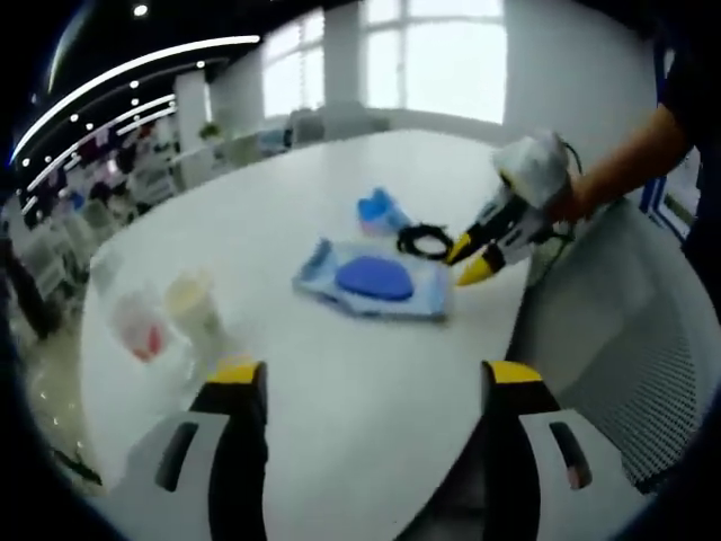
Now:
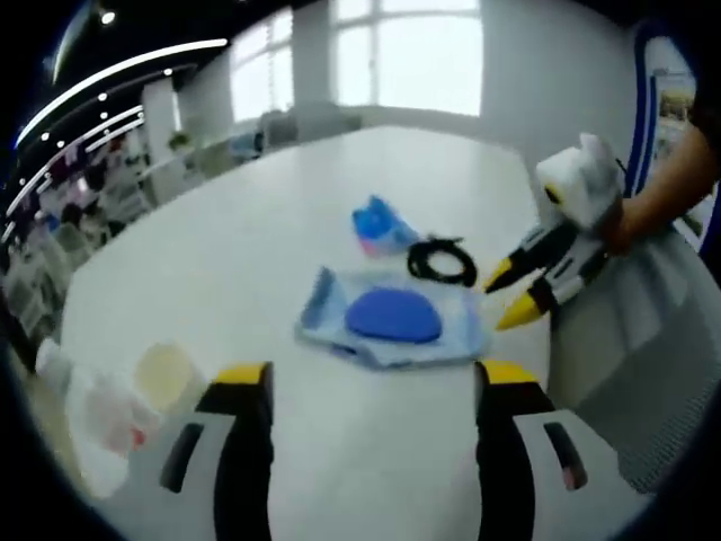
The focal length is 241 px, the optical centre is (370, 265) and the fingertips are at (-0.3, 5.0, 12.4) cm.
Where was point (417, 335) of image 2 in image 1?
[391, 293]
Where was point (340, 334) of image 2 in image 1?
[330, 287]
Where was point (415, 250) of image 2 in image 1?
[405, 233]
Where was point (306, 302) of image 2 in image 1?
[305, 262]
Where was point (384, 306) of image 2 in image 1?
[369, 270]
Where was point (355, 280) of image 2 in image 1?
[348, 249]
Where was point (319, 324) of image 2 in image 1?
[313, 278]
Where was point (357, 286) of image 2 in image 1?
[349, 254]
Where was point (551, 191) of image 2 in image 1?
[504, 175]
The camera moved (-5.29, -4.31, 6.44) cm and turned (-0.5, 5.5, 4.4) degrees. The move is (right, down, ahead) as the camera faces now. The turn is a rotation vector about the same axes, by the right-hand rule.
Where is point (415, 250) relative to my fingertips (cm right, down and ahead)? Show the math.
Match in image 1: (405, 233)
Lens distortion: small
With the camera's turn undone = (405, 233) rotated by (0.5, -5.5, -4.4) degrees = (379, 229)
Shift in x = 379 − 415 = -36 px
Pixels from centre = 379 − 370 = 9 px
Depth = (focal length × move right − pixels from centre × move ahead) / shift = (241 × (-5.29) − 9 × 6.44) / (-36) = (-1274.89 − 57.96) / (-36) = -1332.85 / (-36) = 37.0 cm
Right of the camera = (x − centre x) × depth / focal length = (415 − 370) × 37.0 / 241 = 6.9 cm
Down from the camera = (y − centre y) × depth / focal length = (250 − 265) × 37.0 / 241 = -2.3 cm
Offset = (right, down, depth) − fingertips = (6.9, -2.3, 37.0) − (-0.3, 5.0, 12.4) = (7.2, -7.3, 24.6) cm
Would closing now pinch that exact spot? no
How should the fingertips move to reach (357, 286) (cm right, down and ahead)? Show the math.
Match in image 1: (349, 254)
Lens distortion: small
With the camera's turn undone = (349, 254) rotated by (0.5, -5.5, -4.4) degrees = (325, 254)
Shift in x = 325 − 357 = -32 px
Pixels from centre = 325 − 370 = -45 px
Depth = (focal length × move right − pixels from centre × move ahead) / shift = (241 × (-5.29) − (-45) × 6.44) / (-32) = (-1274.89 − (-289.8)) / (-32) = -985.09 / (-32) = 30.8 cm
Right of the camera = (x − centre x) × depth / focal length = (357 − 370) × 30.8 / 241 = -1.7 cm
Down from the camera = (y − centre y) × depth / focal length = (286 − 265) × 30.8 / 241 = 2.7 cm
Offset = (right, down, depth) − fingertips = (-1.7, 2.7, 30.8) − (-0.3, 5.0, 12.4) = (-1.4, -2.3, 18.4) cm
Would closing now pinch that exact spot? no
